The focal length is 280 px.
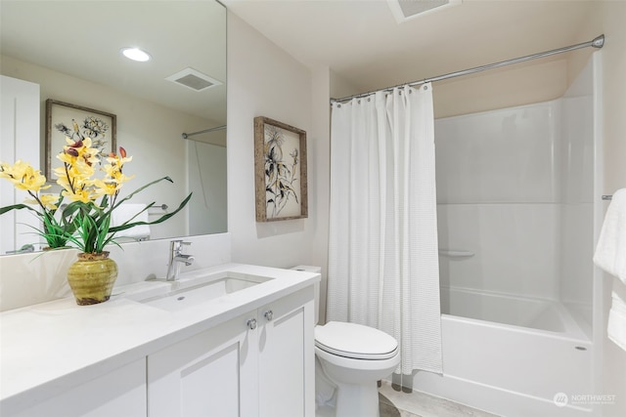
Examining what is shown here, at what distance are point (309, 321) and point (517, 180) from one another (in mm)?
2191

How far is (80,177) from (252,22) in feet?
4.49

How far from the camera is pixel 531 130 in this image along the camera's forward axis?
2324mm

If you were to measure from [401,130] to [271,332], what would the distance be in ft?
5.02

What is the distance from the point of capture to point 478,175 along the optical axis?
253cm

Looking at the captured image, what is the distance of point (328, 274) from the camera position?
7.23ft

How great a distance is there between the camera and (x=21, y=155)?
889mm

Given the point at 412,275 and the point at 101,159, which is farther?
the point at 412,275

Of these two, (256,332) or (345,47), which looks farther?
(345,47)

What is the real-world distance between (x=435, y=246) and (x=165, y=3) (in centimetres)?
194

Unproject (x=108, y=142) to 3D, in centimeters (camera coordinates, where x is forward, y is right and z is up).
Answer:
(111, -80, 26)

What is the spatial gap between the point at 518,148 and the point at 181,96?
256cm

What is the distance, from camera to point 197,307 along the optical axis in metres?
0.85

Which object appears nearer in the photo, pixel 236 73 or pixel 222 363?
pixel 222 363

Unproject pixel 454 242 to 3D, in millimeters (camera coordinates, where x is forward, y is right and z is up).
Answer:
(2619, 1302, -315)

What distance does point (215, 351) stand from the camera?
2.70 ft

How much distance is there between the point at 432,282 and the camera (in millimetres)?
1795

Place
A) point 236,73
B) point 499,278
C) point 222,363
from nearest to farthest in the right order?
point 222,363, point 236,73, point 499,278

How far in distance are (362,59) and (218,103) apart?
1.20m

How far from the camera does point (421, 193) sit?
1.83 m

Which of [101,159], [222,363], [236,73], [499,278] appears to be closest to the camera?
[222,363]

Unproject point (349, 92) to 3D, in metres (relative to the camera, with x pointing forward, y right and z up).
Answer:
(2.53, 0.33, 1.04)

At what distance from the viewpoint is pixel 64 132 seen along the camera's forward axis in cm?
97
